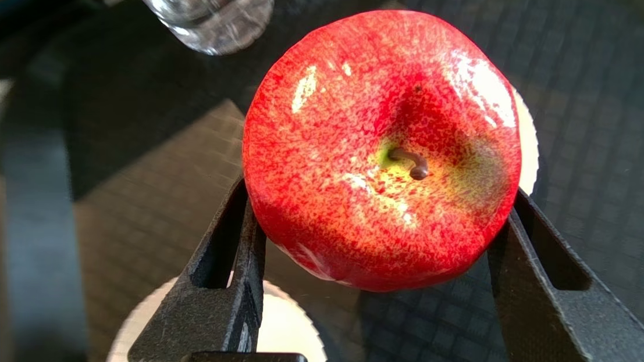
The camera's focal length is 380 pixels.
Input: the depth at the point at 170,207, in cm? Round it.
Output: 20 centimeters.
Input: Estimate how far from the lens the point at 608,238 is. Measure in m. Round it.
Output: 0.14 meters.
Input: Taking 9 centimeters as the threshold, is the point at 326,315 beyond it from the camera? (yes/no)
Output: Yes.
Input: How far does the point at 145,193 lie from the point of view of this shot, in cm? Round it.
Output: 21 centimeters.
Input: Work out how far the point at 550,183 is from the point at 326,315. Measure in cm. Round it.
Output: 11 centimeters.
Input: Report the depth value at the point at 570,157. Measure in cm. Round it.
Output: 15 centimeters.
